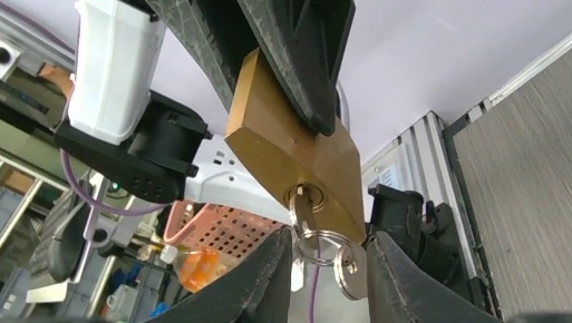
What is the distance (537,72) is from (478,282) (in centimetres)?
32.6

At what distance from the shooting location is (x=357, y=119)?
830 mm

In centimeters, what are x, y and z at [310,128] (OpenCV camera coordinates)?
(0.9, -1.2, 17.3)

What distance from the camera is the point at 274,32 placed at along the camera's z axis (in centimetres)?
16.9

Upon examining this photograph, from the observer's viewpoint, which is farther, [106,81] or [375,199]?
[375,199]

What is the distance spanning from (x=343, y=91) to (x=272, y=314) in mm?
746

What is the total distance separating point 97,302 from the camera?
149.91 inches

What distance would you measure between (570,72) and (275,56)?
562mm

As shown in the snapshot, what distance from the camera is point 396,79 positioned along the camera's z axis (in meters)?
0.771

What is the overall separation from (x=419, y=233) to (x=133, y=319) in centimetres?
361.9

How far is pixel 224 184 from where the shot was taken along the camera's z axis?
48.0 centimetres

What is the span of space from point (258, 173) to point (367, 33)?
616 mm

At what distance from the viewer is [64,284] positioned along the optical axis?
0.591m

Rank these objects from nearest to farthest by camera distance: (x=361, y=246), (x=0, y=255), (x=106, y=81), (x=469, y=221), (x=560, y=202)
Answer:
(x=361, y=246)
(x=106, y=81)
(x=560, y=202)
(x=469, y=221)
(x=0, y=255)

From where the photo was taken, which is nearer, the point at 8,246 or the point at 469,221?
the point at 469,221

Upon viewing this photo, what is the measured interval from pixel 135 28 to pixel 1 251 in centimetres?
394.5

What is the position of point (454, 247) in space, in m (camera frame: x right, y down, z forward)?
(0.212, 0.109, 0.585)

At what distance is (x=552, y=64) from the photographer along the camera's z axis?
0.623 metres

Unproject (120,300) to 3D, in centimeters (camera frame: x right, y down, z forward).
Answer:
(-126.5, 107.9, 383.9)

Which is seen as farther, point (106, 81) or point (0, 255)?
point (0, 255)

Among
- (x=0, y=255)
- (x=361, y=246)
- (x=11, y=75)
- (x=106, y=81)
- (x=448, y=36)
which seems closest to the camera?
(x=361, y=246)

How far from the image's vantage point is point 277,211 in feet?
1.665

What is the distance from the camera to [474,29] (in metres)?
0.705
